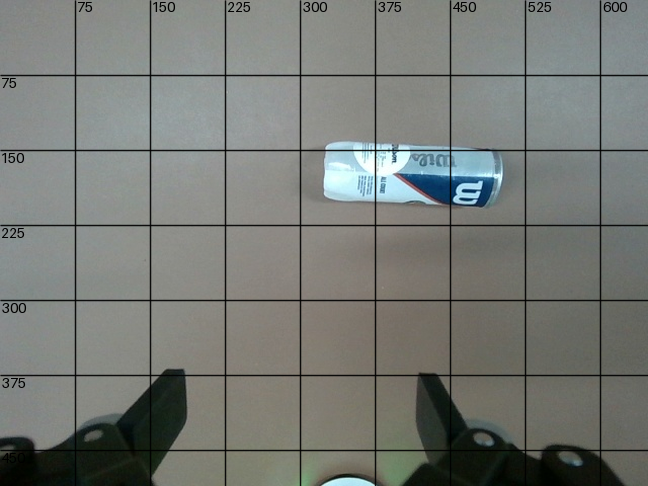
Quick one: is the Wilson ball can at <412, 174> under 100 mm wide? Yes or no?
yes
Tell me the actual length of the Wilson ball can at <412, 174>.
approx. 217 mm
